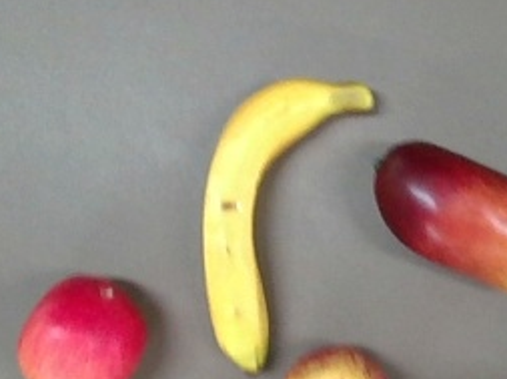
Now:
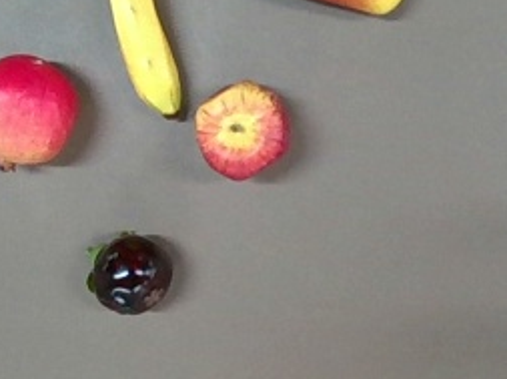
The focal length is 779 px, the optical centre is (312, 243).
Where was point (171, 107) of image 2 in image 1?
[254, 363]
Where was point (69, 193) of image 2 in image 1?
out of view
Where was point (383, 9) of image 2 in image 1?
out of view
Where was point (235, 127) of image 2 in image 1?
out of view
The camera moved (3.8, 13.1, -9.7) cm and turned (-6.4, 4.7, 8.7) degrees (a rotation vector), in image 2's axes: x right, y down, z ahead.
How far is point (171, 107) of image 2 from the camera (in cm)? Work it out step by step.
Same point in image 1: (254, 363)
Lens distortion: small
With the camera's turn undone = (254, 363) rotated by (6.4, -4.7, -8.7) degrees = (203, 288)
Shift in y = 288 − 107 = 181 px
Pixels from centre = 288 − 243 = 45 px
Depth = (focal length × move down − pixels from centre × move ahead) ÷ shift = (779 × 13.1 − 45 × (-9.7)) ÷ 181 = (10204.9 − (-436.5)) ÷ 181 = 10641.4 ÷ 181 = 58.8 cm
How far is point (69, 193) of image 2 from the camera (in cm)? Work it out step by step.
Same point in image 1: out of view, so can't triangulate
Depth ≈ 61.9 cm
